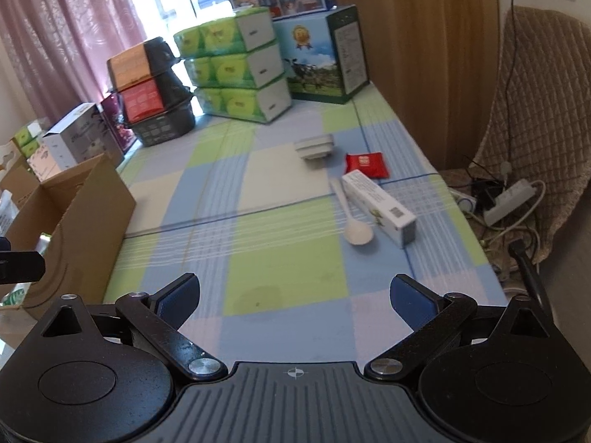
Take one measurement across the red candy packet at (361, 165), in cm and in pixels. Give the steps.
True span ≈ 6.0 cm
Opposite edges: (346, 165), (385, 165)
Apparent span = 385 - 346 = 39 px
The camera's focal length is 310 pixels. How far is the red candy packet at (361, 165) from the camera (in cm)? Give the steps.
Depth = focal length × true span / apparent span = 310 × 6.0 / 39 = 47.7 cm
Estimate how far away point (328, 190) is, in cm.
46.3
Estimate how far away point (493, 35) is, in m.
0.690
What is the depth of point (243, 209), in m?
0.479
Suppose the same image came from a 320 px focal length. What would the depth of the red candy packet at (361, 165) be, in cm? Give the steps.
Depth = focal length × true span / apparent span = 320 × 6.0 / 39 = 49.2 cm
